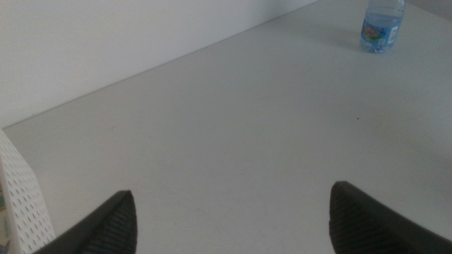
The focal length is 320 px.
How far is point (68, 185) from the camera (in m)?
0.487
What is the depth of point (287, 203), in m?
0.427
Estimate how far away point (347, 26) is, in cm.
69.3
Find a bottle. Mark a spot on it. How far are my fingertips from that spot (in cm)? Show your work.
Where the fingertips would meet: pixel (239, 205), depth ≈ 11.9 cm
Bottle: pixel (385, 10), depth ≈ 57.3 cm
Ahead = object depth − fingertip depth = 57.3 − 11.9 = 45.4 cm
Right of the fingertips ≈ 27.5 cm
Down from the fingertips ≈ -23.9 cm
Total distance = √(ahead² + right² + down²) = √(45.4² + 27.5² + (-23.9)²) = 58.2 cm
